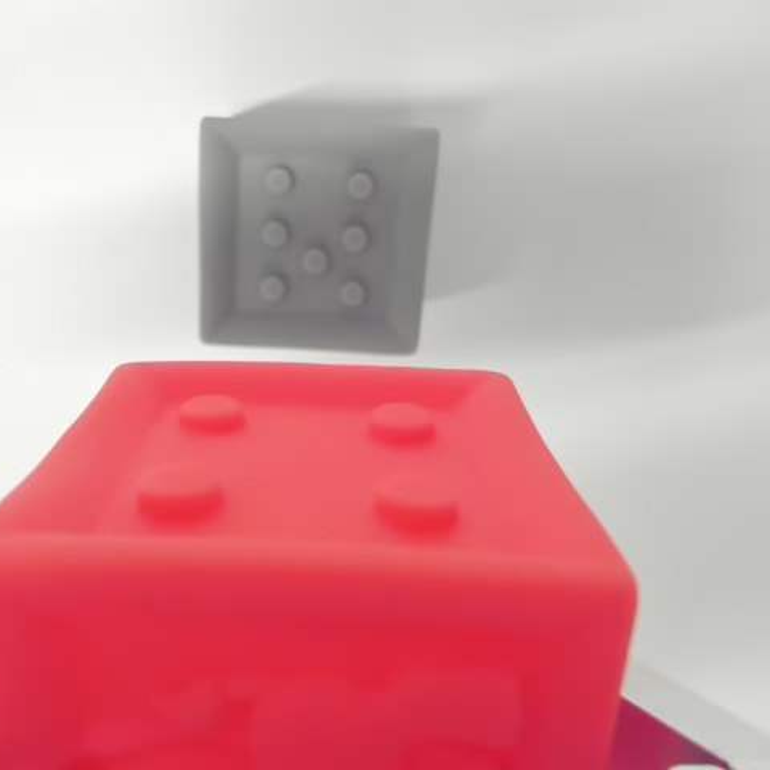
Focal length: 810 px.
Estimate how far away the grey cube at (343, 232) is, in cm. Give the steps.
Real span ≈ 5.4 cm
Opposite edges: (200, 224), (428, 237)
Span in pixels = √((428 - 200)² + (237 - 224)²) = 228 px
Depth = focal length · real span / span in pixels = 810 · 5.4 / 228 = 19.2 cm
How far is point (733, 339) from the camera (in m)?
0.26
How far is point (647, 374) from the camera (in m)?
0.26
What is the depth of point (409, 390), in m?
0.10
